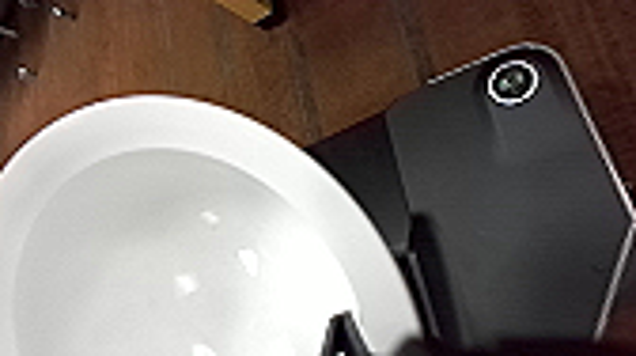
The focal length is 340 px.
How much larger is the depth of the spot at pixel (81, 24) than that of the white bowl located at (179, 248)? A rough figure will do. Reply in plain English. by 155 cm
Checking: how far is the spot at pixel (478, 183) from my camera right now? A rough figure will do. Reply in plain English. Its depth is about 42 cm.
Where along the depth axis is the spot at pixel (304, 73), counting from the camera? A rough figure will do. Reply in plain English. 94 cm or so.
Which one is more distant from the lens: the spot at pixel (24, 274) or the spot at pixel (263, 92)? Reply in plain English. The spot at pixel (263, 92) sits farther back.
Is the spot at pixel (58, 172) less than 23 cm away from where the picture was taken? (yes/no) yes
